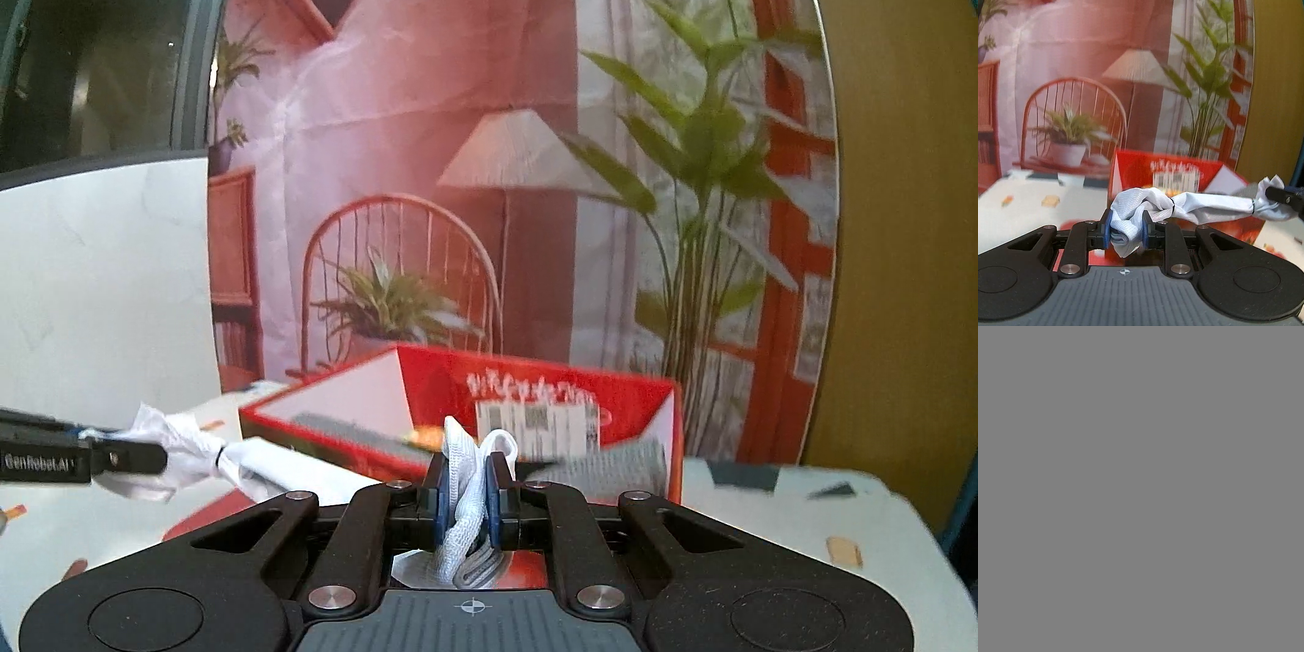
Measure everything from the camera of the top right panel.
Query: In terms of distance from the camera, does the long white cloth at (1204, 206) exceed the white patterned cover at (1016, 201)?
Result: no
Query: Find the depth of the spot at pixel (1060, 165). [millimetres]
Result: The spot at pixel (1060, 165) lies at roughly 709 mm from the camera.
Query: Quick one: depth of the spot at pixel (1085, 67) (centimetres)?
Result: The range from the camera to the spot at pixel (1085, 67) is 59.2 cm.
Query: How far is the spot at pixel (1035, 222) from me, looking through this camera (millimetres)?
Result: Measured from the camera, the spot at pixel (1035, 222) is 338 mm away.
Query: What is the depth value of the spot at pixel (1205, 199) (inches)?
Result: The estimated depth of the spot at pixel (1205, 199) from the camera is 7.1 in.
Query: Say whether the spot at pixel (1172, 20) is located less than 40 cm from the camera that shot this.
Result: no
